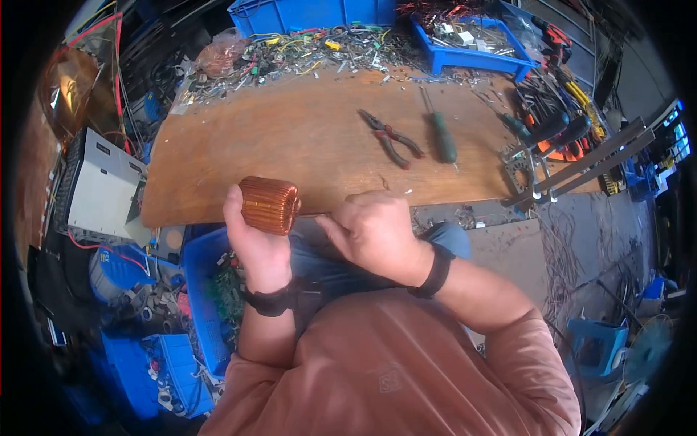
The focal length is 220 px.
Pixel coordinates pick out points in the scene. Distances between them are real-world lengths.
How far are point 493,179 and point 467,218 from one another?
0.75m

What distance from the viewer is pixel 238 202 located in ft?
0.69

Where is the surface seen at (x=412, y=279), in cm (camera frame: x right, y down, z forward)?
(6.3, 7.2, 23.3)

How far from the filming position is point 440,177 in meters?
0.38

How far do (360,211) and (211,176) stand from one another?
40.2 cm

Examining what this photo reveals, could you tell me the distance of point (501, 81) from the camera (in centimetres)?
42.8

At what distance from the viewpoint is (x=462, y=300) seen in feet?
0.75

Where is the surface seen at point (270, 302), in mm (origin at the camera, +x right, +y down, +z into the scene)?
(-103, 109, 245)

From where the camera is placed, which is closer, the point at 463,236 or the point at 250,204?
the point at 250,204

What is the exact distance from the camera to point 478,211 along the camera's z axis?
1057 mm

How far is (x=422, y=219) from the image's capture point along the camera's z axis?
110.7 cm

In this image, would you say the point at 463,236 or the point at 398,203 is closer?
the point at 398,203

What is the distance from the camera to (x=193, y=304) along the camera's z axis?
700 mm

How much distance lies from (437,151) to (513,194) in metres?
0.18

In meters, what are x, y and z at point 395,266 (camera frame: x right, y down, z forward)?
(0.042, 0.056, 0.227)

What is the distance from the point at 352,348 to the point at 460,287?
150 mm

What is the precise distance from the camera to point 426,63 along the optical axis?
44.4 centimetres

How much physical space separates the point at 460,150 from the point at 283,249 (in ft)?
1.19

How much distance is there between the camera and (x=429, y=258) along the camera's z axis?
239 millimetres

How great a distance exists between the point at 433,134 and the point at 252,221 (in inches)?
13.92
